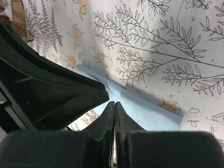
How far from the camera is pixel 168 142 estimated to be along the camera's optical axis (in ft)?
0.102

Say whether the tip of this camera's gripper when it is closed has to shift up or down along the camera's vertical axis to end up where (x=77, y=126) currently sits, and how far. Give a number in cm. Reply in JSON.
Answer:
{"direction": "down", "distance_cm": 5.9}

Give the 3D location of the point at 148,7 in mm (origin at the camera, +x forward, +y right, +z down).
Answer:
(118, 29, -60)

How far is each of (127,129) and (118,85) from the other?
0.309 ft

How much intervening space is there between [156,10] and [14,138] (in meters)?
0.120

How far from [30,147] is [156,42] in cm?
11.8

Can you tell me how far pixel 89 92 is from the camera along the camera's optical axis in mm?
156

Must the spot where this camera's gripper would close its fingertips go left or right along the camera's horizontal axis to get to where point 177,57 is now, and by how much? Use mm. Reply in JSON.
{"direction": "right", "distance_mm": 49}

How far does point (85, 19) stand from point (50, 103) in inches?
3.73

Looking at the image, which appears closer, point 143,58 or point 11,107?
point 11,107

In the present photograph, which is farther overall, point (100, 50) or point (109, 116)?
point (100, 50)

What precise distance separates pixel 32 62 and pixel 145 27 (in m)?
0.105

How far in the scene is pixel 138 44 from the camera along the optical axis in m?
0.136

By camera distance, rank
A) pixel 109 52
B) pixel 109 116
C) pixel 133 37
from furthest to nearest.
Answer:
1. pixel 109 52
2. pixel 133 37
3. pixel 109 116

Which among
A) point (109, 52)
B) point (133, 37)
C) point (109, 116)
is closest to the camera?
point (109, 116)

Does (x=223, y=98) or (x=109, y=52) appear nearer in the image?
(x=223, y=98)

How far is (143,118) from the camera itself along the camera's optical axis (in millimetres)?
164

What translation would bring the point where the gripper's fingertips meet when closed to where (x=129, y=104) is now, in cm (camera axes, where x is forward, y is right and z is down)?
(2.0, 1.6, 0.3)

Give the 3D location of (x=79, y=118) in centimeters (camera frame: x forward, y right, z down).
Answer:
(26.4, -5.6, 6.1)

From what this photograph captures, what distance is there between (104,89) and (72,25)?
0.281ft

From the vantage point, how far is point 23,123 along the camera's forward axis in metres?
0.126

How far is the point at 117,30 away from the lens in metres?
0.144

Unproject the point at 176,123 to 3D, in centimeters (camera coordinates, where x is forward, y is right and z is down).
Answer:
(14.0, 6.1, 3.7)

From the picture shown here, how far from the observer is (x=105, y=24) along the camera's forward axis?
15.0 cm

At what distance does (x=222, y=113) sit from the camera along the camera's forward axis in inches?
4.47

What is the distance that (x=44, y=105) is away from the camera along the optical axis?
0.458 feet

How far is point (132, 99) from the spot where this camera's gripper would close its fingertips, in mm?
24
